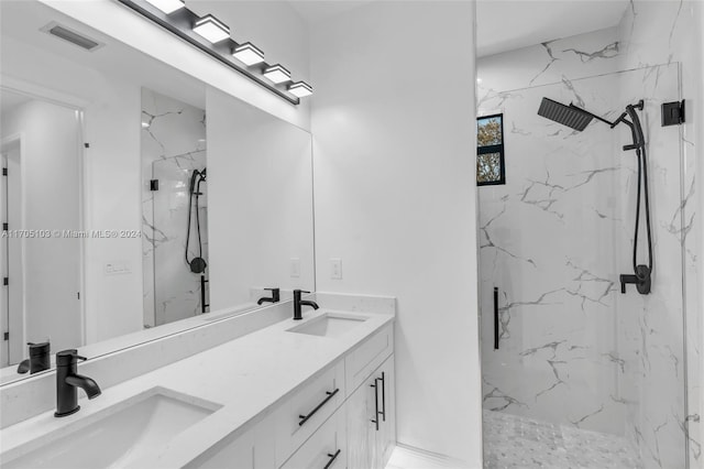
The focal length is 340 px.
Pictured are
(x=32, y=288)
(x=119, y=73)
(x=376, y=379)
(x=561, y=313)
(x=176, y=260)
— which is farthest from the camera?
(x=561, y=313)

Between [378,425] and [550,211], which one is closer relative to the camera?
[378,425]

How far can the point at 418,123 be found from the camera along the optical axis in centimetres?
184

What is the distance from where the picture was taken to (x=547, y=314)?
2.06m

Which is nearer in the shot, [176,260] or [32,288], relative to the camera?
[32,288]

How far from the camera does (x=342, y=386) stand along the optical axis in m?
1.33

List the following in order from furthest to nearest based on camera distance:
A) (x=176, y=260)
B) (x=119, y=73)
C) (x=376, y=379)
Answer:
(x=376, y=379)
(x=176, y=260)
(x=119, y=73)

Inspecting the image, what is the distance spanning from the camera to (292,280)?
1.98 meters

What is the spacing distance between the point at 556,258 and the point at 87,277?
228 centimetres

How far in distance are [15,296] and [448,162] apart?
1738 mm

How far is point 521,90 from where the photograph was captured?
2004mm

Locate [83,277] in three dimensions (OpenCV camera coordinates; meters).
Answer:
(-0.83, 0.13, 1.03)

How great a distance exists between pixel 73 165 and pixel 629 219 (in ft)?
7.66

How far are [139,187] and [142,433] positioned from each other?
30.7 inches

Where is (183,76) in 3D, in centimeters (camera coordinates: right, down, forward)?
(-68, -64, 135)

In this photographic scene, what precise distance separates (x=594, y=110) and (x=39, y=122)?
2.35m

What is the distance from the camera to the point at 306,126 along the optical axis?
2.07m

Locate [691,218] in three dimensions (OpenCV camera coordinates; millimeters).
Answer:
(1361, -64, 1346)

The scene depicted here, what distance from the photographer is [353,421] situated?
141 centimetres

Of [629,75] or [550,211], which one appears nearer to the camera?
[629,75]

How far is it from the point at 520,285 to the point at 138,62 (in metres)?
2.27

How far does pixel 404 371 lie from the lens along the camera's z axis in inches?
73.5

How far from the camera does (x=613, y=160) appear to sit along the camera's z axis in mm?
1737
